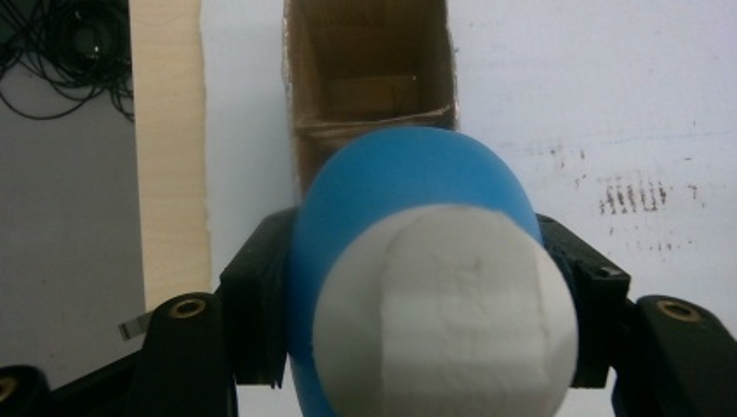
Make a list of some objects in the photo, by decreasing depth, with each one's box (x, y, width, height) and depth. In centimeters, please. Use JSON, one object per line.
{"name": "black cable", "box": [0, 0, 134, 122], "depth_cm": 107.6}
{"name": "brown cardboard box", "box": [283, 0, 174, 193], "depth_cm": 37.5}

